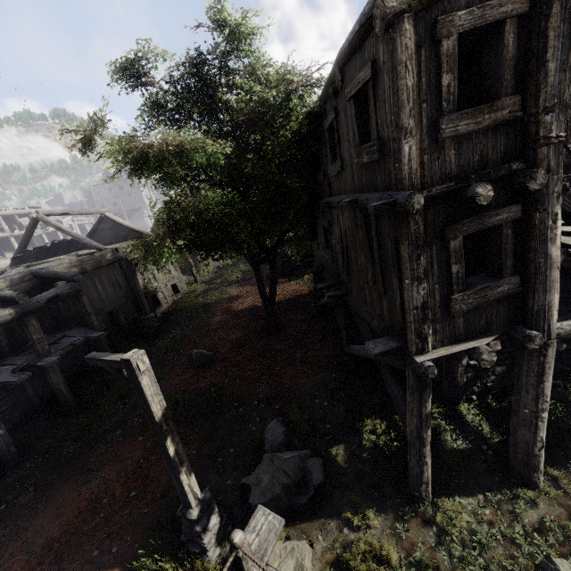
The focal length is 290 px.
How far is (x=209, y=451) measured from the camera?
8609mm

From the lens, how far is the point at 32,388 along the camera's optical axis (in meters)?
12.5

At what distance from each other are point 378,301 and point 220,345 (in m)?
10.0

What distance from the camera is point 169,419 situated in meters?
5.40

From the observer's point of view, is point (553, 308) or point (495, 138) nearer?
point (495, 138)

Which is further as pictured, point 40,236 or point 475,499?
point 40,236

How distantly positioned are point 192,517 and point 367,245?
21.7 ft

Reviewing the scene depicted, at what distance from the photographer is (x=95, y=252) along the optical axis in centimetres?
1811

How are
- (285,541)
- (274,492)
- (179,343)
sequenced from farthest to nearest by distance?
(179,343) > (274,492) > (285,541)

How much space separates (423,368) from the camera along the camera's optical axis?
488 centimetres

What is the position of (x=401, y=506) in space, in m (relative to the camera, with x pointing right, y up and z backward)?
(2.49, -4.75, -6.14)

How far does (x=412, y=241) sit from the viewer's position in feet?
15.3

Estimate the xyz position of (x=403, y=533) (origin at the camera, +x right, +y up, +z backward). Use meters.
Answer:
(2.34, -4.92, -5.65)

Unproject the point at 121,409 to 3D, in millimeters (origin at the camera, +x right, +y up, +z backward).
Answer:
(-6532, -4930, -11391)

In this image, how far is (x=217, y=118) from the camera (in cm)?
1026

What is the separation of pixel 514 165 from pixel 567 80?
121 centimetres

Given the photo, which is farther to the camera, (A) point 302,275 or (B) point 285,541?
(A) point 302,275

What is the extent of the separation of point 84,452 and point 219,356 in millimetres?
5784

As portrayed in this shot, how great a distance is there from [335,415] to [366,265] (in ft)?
15.9

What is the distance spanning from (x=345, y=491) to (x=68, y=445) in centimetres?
966

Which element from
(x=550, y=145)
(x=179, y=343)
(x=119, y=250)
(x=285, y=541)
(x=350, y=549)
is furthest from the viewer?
(x=119, y=250)

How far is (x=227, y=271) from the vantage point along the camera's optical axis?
24.5 m

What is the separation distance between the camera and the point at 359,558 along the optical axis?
216 inches
